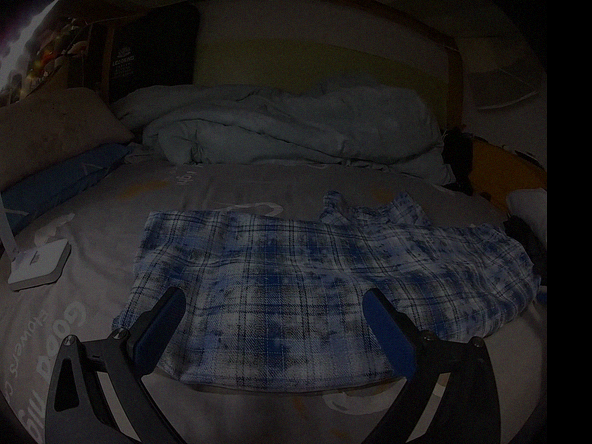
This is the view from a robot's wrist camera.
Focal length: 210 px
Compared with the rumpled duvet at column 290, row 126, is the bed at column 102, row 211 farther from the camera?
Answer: no
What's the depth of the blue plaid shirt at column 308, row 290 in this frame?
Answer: 6.1 inches
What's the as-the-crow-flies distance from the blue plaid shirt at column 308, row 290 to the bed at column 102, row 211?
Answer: 16.4 inches
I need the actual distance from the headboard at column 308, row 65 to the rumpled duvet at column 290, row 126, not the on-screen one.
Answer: 21.2 inches
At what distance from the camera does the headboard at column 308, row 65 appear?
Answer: 30.1 inches
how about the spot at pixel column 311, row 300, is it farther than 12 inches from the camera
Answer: no
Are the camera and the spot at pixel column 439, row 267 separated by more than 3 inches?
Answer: yes
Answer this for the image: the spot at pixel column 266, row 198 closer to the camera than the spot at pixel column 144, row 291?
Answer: no
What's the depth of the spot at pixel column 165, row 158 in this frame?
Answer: 24.2 inches
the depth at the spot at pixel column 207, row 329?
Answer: 5.3 inches
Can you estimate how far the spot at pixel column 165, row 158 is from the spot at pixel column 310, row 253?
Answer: 24.5 inches
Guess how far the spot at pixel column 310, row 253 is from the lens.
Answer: 8.3 inches
